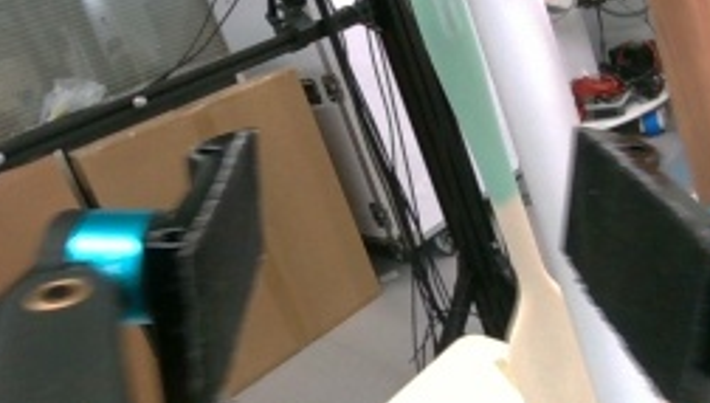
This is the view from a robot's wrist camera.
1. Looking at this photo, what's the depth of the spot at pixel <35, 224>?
168.0 centimetres
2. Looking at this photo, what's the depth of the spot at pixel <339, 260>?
221.4 centimetres
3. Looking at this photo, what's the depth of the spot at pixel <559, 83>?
15.9 centimetres
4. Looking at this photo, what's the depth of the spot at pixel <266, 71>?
220.6 centimetres
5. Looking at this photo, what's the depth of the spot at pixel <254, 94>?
201.1 centimetres
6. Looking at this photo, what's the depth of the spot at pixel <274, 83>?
206.7 centimetres
